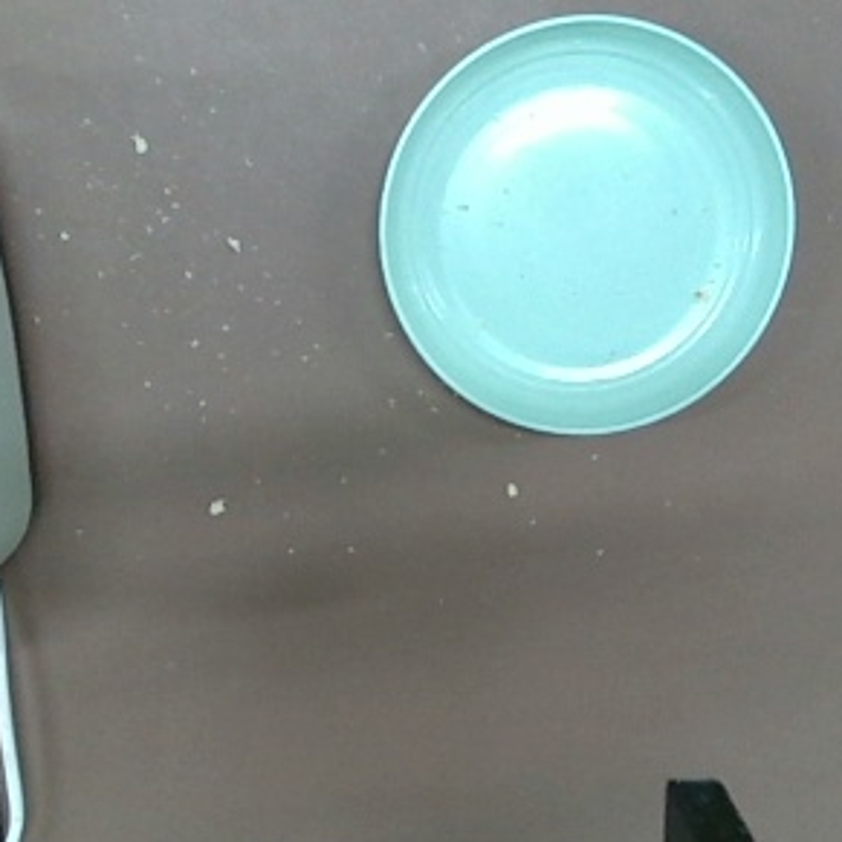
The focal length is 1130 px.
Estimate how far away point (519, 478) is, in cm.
57.8
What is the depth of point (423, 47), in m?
0.538
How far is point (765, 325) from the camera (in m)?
0.567
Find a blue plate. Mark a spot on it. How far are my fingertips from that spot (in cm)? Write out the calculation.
Where the fingertips would meet: pixel (338, 804), depth: about 16.4 cm
Blue plate: pixel (588, 215), depth: about 55.0 cm
Forward = object depth - fingertip depth = 55.0 - 16.4 = 38.6 cm
Right of the fingertips: about 9.9 cm
Down from the fingertips: about -14.3 cm
Distance = sqrt(forward^2 + right^2 + down^2) = sqrt(38.6^2 + 9.9^2 + (-14.3)^2) = 42.3 cm
